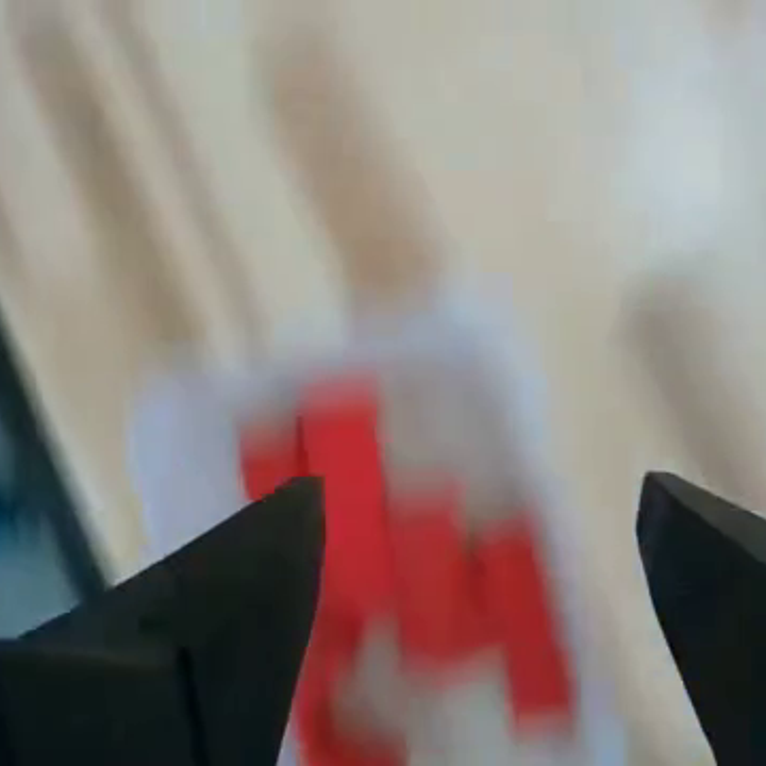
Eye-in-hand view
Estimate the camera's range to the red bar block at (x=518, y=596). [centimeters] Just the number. 26.6
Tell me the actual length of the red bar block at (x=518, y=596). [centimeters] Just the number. 8.0
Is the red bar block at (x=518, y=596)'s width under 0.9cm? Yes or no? No
